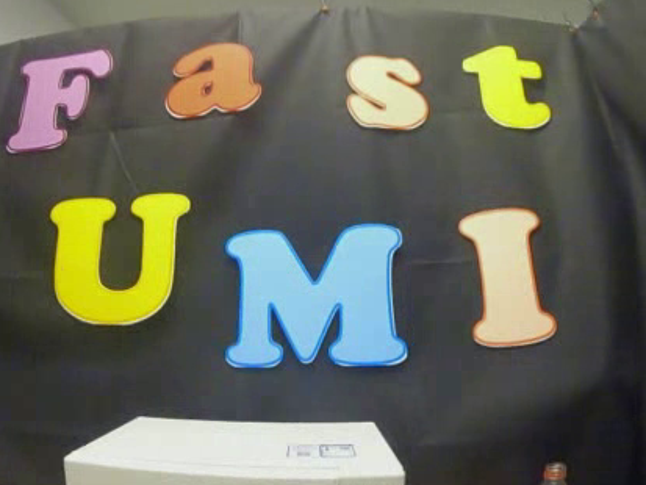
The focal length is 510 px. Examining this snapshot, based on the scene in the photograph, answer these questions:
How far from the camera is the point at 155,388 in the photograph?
917mm

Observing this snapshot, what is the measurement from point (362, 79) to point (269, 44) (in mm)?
253

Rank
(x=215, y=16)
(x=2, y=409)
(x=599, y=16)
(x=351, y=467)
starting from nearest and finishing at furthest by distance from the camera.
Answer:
(x=351, y=467) < (x=2, y=409) < (x=599, y=16) < (x=215, y=16)

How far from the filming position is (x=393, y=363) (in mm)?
901

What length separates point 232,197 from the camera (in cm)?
103.8

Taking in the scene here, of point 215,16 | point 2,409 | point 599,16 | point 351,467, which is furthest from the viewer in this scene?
point 215,16

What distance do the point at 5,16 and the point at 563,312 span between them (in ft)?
8.96

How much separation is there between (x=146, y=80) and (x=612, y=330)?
3.884ft

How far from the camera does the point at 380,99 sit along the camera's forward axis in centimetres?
108.6

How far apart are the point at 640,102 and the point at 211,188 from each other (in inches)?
36.35

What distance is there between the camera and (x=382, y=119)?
1068 millimetres

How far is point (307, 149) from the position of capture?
1.05 metres

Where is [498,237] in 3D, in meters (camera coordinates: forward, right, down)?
(0.939, 0.334, -0.019)

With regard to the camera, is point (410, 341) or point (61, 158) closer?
point (410, 341)

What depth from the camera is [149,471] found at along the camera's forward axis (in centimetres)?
48.2

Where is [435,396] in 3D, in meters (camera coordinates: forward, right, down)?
(0.863, 0.207, 0.310)

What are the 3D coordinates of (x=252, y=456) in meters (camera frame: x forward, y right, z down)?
(0.558, -0.081, 0.291)

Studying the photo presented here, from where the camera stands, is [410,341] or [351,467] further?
[410,341]

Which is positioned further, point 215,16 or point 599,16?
point 215,16

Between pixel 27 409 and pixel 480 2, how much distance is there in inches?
107.48

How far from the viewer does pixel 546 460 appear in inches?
30.86

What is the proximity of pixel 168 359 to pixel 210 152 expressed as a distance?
0.51 metres

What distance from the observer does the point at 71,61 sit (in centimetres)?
115.1
